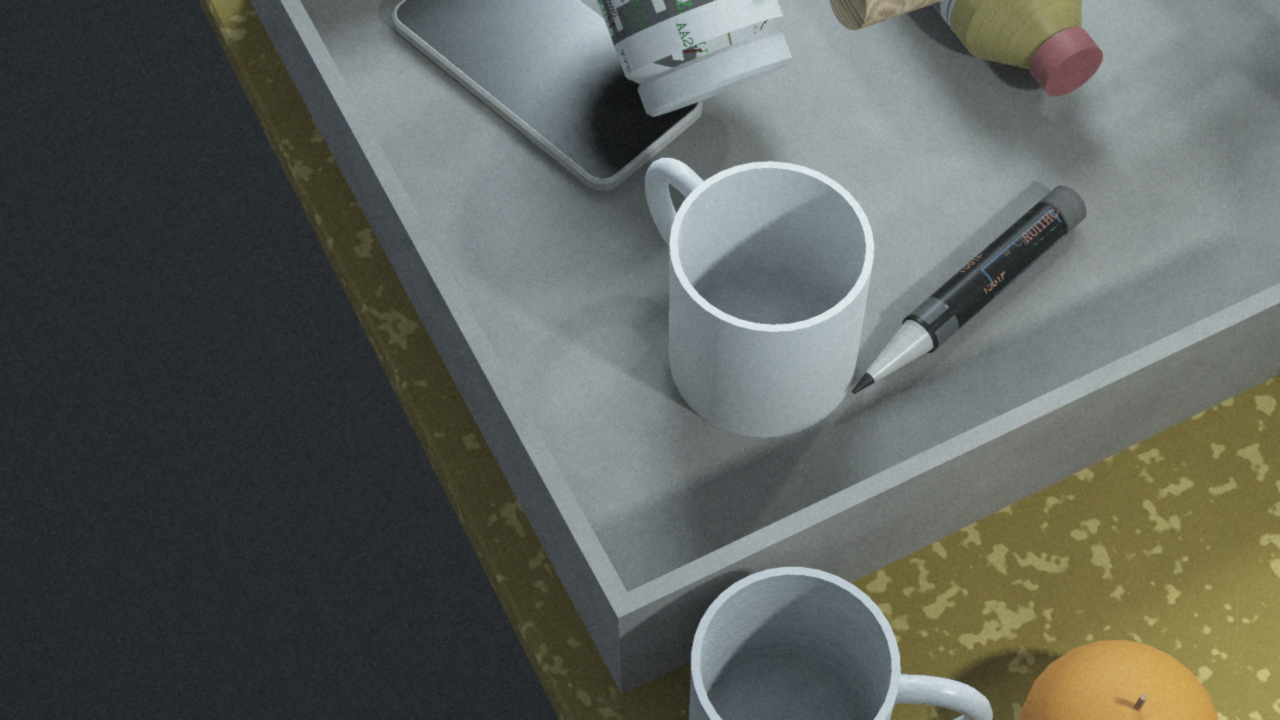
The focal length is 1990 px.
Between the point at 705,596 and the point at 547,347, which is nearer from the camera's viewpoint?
the point at 705,596

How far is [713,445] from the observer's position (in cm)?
82.5

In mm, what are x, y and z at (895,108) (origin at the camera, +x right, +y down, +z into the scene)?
(117, -115, 912)

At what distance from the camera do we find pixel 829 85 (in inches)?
36.20

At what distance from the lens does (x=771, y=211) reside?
2.684 feet

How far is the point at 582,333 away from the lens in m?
0.853

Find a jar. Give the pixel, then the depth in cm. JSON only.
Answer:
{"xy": [694, 46], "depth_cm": 83.6}

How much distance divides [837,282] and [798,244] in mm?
23

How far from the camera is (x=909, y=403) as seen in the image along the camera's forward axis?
2.736 feet

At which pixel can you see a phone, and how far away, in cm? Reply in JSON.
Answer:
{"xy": [547, 79], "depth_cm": 91.2}

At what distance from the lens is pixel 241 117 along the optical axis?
6.733ft

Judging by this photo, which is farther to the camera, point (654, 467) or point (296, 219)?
point (296, 219)

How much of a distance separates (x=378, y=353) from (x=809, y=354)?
0.678ft

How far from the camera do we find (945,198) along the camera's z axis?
887 mm

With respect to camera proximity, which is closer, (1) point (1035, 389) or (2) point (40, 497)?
(1) point (1035, 389)

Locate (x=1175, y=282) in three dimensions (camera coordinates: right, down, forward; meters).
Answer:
(0.232, -0.034, 0.863)

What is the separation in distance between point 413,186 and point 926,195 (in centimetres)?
23.0

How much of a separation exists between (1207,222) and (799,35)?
20.6 cm

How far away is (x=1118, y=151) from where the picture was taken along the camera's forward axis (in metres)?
0.899
